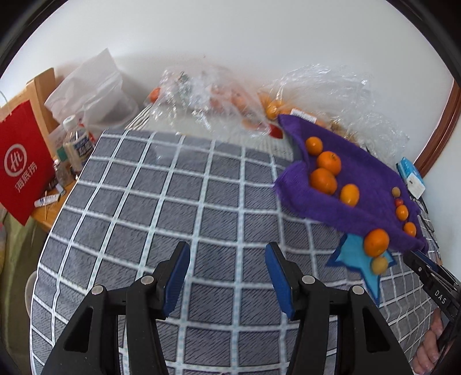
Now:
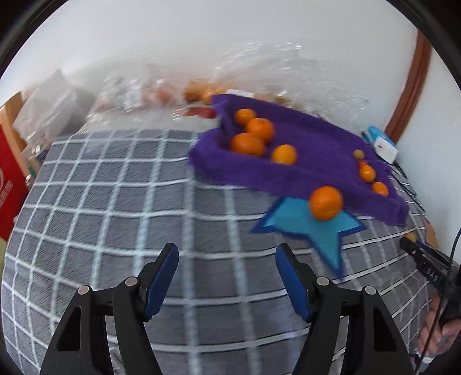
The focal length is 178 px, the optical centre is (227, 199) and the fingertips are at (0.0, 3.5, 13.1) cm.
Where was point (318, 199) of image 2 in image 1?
[372, 240]
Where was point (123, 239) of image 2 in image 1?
[216, 269]
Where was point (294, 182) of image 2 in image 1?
[358, 223]
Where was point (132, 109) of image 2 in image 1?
[199, 113]
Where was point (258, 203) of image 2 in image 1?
[330, 238]
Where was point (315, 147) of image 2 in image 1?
[365, 183]
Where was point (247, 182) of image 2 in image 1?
[325, 219]
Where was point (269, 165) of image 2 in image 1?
[344, 207]
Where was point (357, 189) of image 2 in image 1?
[395, 230]
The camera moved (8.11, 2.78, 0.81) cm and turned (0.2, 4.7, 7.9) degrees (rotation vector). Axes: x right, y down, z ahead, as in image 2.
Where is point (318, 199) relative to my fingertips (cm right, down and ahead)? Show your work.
In image 1: (372, 240)
Lens distortion: too large to triangulate
Depth by eye: about 17.1 cm
Right of the camera: about 9.5 cm
Down from the camera: about -0.1 cm
From the fingertips = (right, down, depth) - fingertips = (9.5, -0.1, 17.1) - (0.0, 3.5, 13.1) = (9.5, -3.6, 4.0) cm
Would closing now pinch that exact spot? no
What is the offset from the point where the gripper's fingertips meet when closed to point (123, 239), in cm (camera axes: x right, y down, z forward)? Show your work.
In image 1: (216, 269)
Lens distortion: too large to triangulate
Depth by eye: about 13.6 cm
Right of the camera: about -9.3 cm
Down from the camera: about 3.5 cm
From the fingertips = (right, down, depth) - fingertips = (-9.3, 3.5, 13.6) - (0.0, 3.5, 13.1) = (-9.3, 0.0, 0.5) cm
Would closing now pinch that exact spot? no
